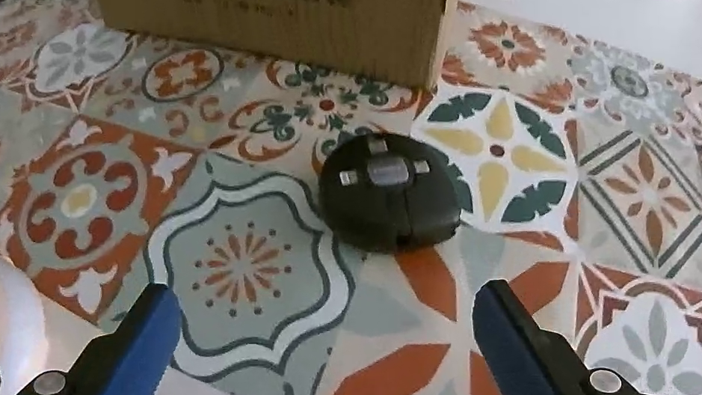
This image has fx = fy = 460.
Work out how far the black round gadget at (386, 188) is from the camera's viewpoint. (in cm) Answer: approx. 17.5 centimeters
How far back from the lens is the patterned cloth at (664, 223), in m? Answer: approx. 0.189 meters
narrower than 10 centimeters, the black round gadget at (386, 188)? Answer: yep
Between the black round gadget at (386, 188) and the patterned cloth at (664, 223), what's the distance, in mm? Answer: approx. 154 millimeters
